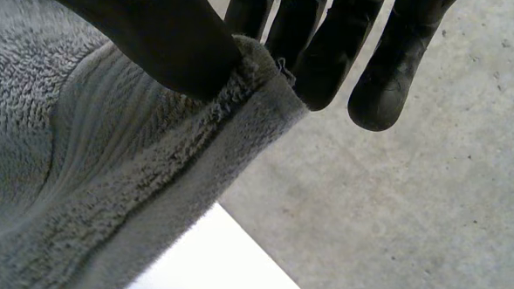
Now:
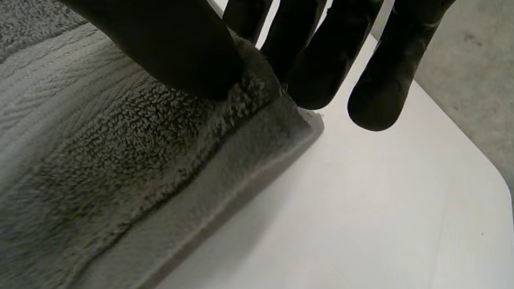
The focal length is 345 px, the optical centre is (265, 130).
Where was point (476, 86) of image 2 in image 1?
[294, 245]
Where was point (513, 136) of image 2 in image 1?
[322, 280]
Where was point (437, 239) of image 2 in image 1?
out of view
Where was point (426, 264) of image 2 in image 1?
out of view
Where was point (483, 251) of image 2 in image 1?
out of view
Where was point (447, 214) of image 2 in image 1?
out of view
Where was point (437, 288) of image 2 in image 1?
out of view
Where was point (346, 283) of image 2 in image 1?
out of view
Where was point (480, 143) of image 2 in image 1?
[303, 286]
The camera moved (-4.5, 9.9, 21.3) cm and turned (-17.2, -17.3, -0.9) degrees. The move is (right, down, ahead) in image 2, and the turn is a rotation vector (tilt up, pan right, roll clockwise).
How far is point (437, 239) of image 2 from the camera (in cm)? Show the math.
Match in image 1: out of view, so can't triangulate
Depth by eye ≈ 35.6 cm
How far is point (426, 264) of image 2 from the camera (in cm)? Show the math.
Match in image 1: out of view, so can't triangulate
Depth by eye ≈ 32.0 cm
